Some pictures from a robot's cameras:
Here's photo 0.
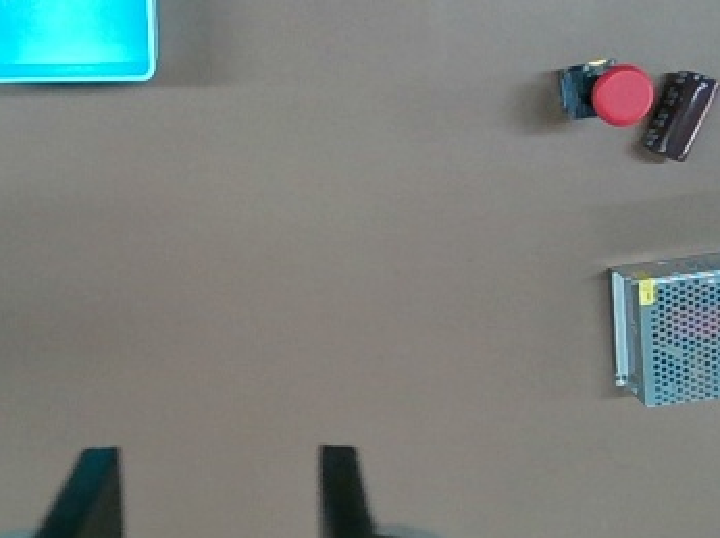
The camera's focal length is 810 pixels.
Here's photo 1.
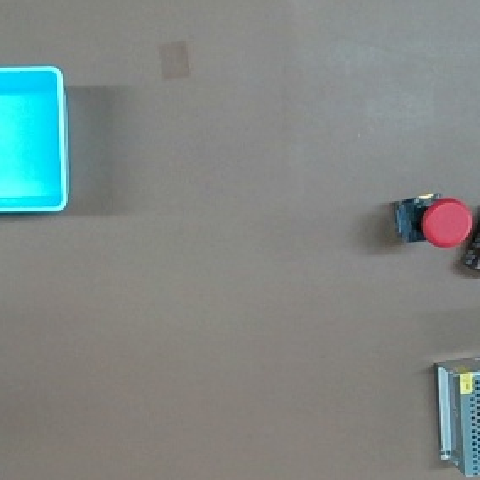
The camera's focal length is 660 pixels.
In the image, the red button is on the right.
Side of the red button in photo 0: right.
